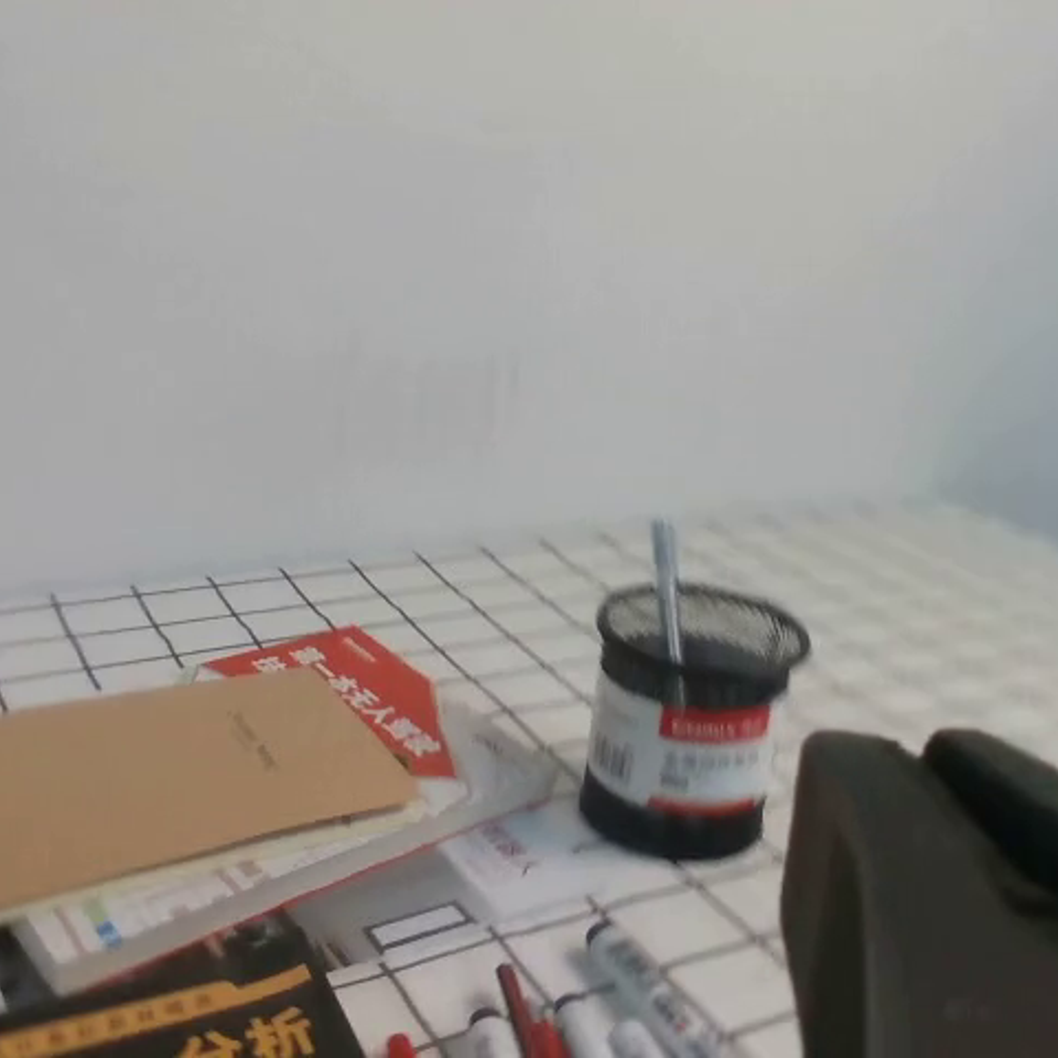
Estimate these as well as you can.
> distance camera the pen holder at (x=679, y=737)
Answer in cm.
54.2 cm
> How wide is the pen holder at (x=679, y=737) from the gripper's point of view in cm?
7.4 cm
> Next: overall length of the pen holder at (x=679, y=737). Answer in cm.
12.1 cm
